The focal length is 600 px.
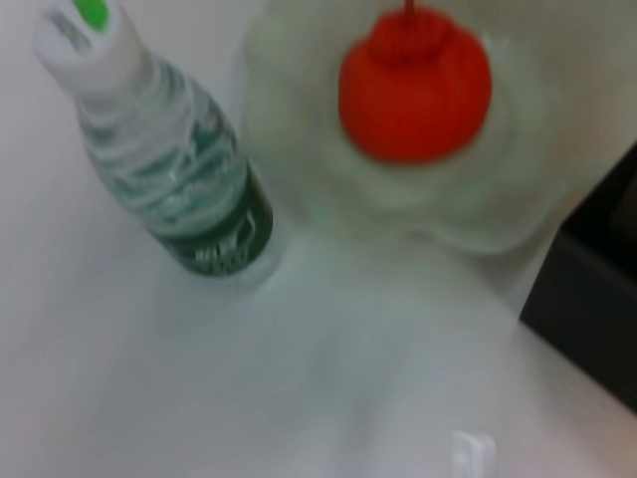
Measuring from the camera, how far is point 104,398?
1.088 feet

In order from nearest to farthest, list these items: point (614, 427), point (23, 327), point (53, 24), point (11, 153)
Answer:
1. point (53, 24)
2. point (614, 427)
3. point (23, 327)
4. point (11, 153)

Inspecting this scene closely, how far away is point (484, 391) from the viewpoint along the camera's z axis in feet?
1.00

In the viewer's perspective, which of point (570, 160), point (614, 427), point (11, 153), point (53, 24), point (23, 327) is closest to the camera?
point (53, 24)

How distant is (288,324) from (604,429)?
0.543ft

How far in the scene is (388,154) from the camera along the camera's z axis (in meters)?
0.34

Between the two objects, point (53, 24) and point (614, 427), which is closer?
point (53, 24)

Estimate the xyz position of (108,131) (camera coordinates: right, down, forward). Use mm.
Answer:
(-79, -40, 223)

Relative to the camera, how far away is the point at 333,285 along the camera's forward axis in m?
0.34

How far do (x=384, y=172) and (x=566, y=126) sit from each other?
0.10 metres

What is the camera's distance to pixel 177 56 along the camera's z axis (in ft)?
1.38

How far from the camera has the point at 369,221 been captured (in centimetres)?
33.7

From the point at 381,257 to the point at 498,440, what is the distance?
11.2 cm

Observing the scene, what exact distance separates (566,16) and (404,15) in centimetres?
10.2

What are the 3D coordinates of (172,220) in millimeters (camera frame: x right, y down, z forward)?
(-66, -9, 262)

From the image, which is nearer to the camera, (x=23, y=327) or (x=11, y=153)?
(x=23, y=327)

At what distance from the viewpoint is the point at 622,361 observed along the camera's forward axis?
25.7 centimetres

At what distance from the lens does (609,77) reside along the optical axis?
1.061 ft

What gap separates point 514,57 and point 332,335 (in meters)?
0.20

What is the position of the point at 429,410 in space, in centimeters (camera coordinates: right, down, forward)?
(5.3, 8.6, 30.5)

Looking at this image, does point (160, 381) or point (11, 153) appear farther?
point (11, 153)

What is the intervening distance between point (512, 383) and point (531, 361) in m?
0.01

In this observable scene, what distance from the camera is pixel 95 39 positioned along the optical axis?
0.19 m
